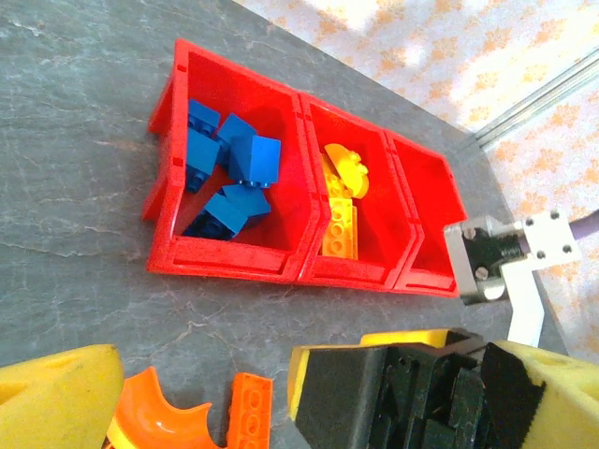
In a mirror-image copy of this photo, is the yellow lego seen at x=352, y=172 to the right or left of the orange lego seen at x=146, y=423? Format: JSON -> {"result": "left"}
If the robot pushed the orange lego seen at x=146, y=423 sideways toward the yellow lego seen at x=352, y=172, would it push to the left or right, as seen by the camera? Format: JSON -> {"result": "right"}
